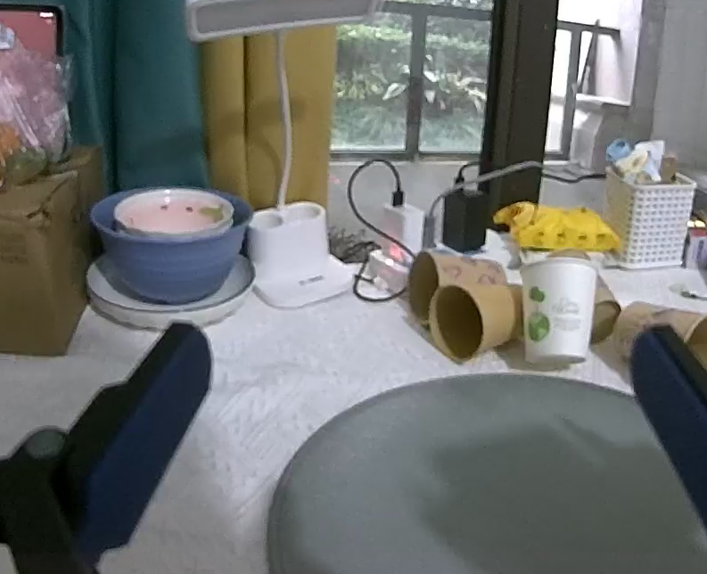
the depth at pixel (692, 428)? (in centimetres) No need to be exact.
8

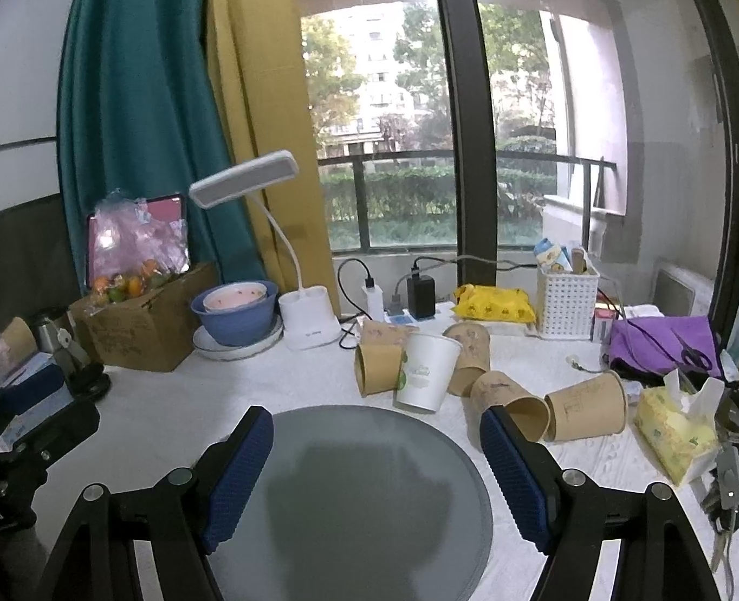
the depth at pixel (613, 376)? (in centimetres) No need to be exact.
28

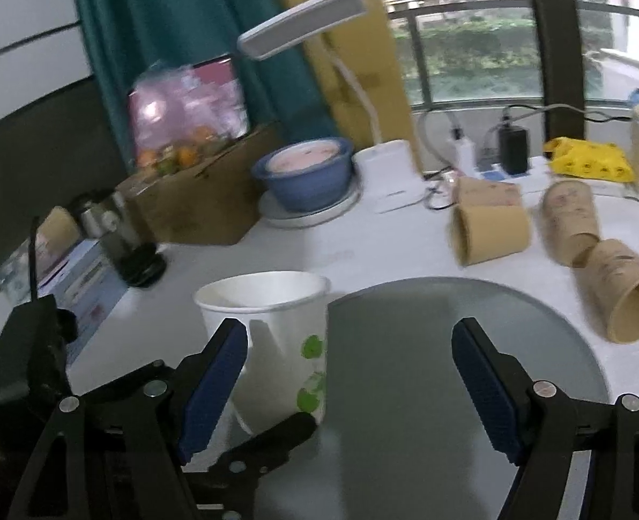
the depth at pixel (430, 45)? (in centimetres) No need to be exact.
150

